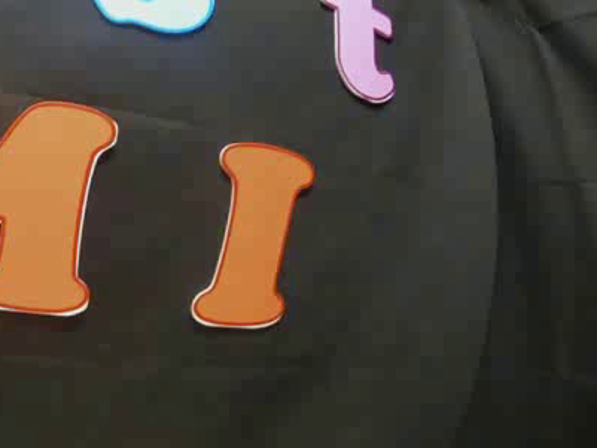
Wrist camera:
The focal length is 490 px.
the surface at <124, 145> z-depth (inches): 23.4
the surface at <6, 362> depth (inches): 20.1
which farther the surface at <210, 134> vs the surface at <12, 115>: surface at <210, 134>
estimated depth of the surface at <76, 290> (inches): 22.0
